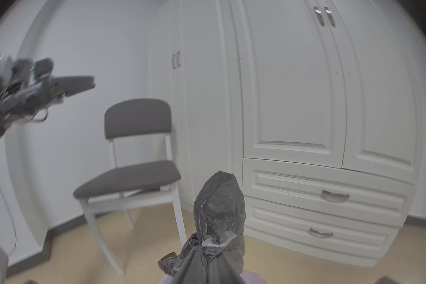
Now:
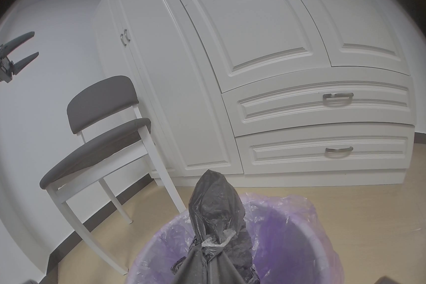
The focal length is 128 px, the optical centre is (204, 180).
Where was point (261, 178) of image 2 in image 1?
[253, 231]
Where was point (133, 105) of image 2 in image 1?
[165, 133]
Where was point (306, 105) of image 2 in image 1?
[306, 193]
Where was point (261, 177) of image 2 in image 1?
[253, 230]
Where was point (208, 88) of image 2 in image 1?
[234, 148]
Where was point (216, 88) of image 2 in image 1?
[241, 152]
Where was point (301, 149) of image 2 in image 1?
[290, 222]
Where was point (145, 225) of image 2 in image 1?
[146, 237]
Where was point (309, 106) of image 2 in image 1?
[308, 194]
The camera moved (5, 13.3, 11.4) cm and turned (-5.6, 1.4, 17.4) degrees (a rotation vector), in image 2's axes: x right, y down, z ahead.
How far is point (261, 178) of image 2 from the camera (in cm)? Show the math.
Match in image 1: (253, 231)
Lens distortion: too large to triangulate
Depth ~ 56.4 cm
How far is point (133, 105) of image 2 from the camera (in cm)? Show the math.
Match in image 1: (165, 133)
Lens distortion: too large to triangulate
Depth ~ 54.9 cm
